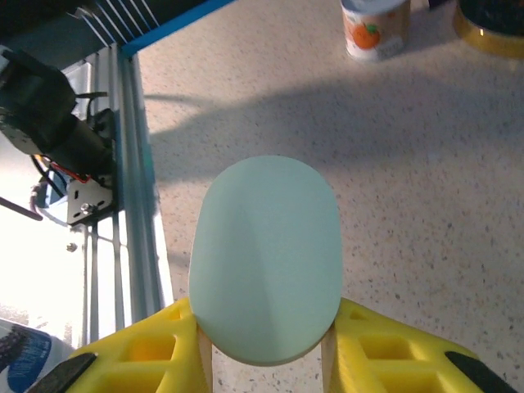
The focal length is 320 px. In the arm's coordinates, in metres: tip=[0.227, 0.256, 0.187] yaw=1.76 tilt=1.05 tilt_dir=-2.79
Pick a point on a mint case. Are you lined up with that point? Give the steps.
Mint case: at (266, 258)
Where the gripper would land, going straight down: (267, 318)
Gap right in the image ≈ 0.005 m
Gap up in the image ≈ 0.010 m
Image right, in the arm's axes = (cos(yaw), sin(yaw)) = (cos(1.76), sin(1.76)) = (-0.188, 0.982)
Image up, in the arm's axes = (-sin(yaw), cos(yaw)) = (-0.982, -0.188)
Move = gap right * image right + gap up * image up = 0.005 * (-0.188, 0.982) + 0.010 * (-0.982, -0.188) = (-0.011, 0.003) m
Goal = tip + move = (0.227, 0.256) + (-0.011, 0.003) = (0.216, 0.259) m
Length of the move = sqrt((-0.011)^2 + 0.003^2) = 0.011 m
Lined up (within 0.02 m)? 0.011 < 0.02, so yes
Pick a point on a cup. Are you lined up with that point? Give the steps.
Cup: at (376, 28)
Where the gripper would land, going straight down: (267, 318)
Gap right in the image ≈ 0.091 m
Gap up in the image ≈ 0.324 m
Image right, in the arm's axes = (cos(yaw), sin(yaw)) = (cos(1.76), sin(1.76)) = (-0.188, 0.982)
Image up, in the arm's axes = (-sin(yaw), cos(yaw)) = (-0.982, -0.188)
Move = gap right * image right + gap up * image up = 0.091 * (-0.188, 0.982) + 0.324 * (-0.982, -0.188) = (-0.335, 0.028) m
Goal = tip + move = (0.227, 0.256) + (-0.335, 0.028) = (-0.108, 0.284) m
Length of the move = sqrt((-0.335)^2 + 0.028^2) = 0.336 m
Lined up (within 0.02 m)? 0.336 >= 0.02, so no
